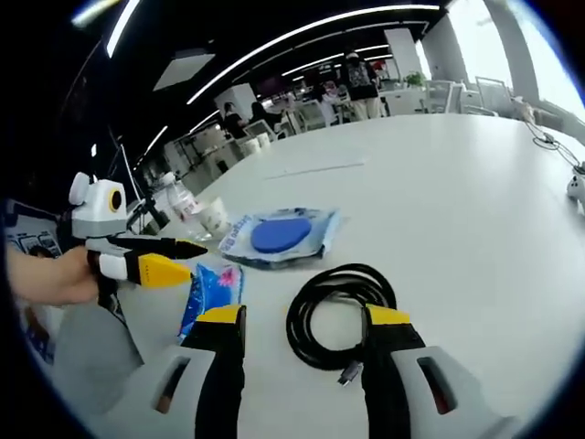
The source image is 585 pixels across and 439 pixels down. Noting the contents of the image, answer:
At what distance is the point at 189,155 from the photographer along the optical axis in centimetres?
460.3

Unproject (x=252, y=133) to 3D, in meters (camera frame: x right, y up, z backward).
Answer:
(-0.774, 1.395, -2.745)

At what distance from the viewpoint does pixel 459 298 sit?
0.132 metres

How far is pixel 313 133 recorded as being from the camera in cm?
94.1

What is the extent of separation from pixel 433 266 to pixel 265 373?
0.209 m

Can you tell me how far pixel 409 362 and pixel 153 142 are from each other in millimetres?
6150

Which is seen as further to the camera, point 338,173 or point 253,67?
point 253,67

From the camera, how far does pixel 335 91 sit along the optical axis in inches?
108.79

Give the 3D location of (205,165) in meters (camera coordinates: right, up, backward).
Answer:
(-2.613, 1.557, -4.591)

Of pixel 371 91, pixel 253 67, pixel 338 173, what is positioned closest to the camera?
pixel 338 173

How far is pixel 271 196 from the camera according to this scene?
1.538 feet

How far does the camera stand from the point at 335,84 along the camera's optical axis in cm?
268.1

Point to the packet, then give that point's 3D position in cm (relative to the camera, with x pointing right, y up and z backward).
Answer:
(209, 288), at (-13.6, -9.7, -25.1)

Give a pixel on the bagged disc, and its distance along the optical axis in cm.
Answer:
(279,236), 30.2 cm

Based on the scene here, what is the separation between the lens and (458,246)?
0.574 feet

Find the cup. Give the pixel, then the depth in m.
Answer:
[214, 218], 0.352 m

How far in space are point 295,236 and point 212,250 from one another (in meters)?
0.195

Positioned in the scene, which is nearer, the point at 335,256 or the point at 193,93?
the point at 335,256

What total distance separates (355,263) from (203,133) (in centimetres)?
591.1

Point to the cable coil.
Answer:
(339, 311)

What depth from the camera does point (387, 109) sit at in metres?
2.368
